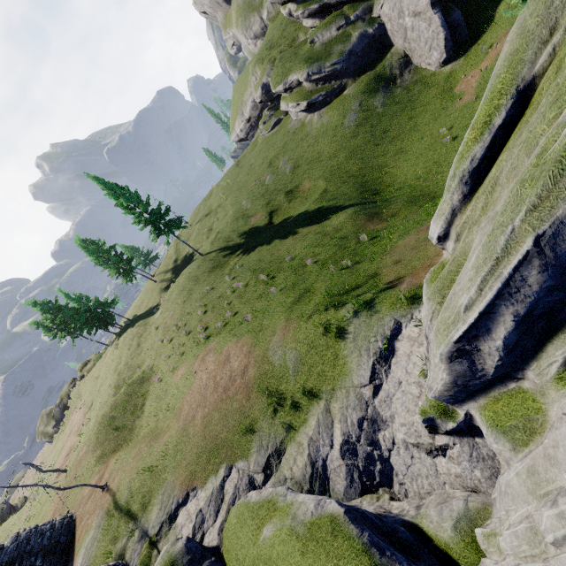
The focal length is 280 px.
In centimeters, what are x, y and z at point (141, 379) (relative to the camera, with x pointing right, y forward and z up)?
(-1442, 2875, -984)

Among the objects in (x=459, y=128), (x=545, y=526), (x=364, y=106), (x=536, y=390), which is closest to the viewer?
(x=545, y=526)

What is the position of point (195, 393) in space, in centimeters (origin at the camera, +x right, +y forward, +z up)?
(-610, 1961, -769)

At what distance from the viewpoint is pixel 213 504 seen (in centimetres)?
1420

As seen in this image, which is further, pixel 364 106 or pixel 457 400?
pixel 364 106

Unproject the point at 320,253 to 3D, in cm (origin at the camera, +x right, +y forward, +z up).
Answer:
(304, 2289, 240)

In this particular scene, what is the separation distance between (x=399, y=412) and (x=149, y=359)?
2899 centimetres

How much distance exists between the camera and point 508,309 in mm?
5047

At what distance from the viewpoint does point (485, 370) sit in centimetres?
618

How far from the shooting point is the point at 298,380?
560 inches

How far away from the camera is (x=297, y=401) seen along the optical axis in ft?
45.7

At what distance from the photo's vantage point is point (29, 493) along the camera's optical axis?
5625 cm

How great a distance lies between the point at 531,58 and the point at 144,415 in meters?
29.9

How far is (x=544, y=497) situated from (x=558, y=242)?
480 centimetres

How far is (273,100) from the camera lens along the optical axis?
47344 millimetres

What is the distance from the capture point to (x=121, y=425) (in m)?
25.4

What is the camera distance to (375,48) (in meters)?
32.8

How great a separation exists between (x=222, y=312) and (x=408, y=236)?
16.7 metres

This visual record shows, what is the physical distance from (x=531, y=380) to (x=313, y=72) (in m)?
39.8

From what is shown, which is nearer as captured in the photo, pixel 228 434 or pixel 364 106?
pixel 228 434

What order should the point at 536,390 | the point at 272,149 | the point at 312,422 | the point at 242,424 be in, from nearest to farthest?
the point at 536,390 < the point at 312,422 < the point at 242,424 < the point at 272,149

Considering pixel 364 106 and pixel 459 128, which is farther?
pixel 364 106

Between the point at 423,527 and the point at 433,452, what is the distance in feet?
6.80
